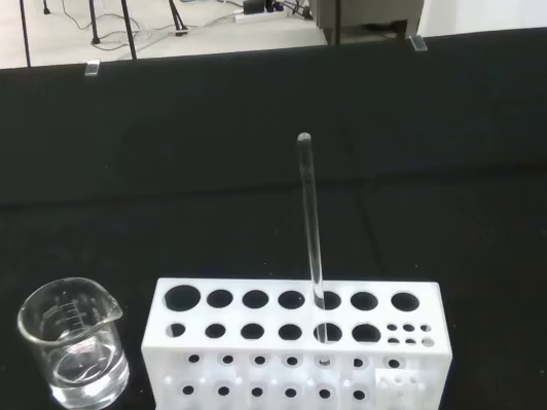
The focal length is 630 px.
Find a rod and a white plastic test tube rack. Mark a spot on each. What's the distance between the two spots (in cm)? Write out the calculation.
Rod: pixel (304, 144), depth ≈ 37.5 cm
White plastic test tube rack: pixel (243, 375), depth ≈ 47.7 cm
Difference in the image plane ≈ 16.4 cm
Depth difference = 47.7 − 37.5 = 10.2 cm
Total distance = √(difference in the image plane² + depth difference²) = √(16.4² + 10.2²) = 19.3 cm
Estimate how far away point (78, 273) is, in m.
0.644
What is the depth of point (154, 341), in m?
0.468
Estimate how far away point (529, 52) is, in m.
0.934
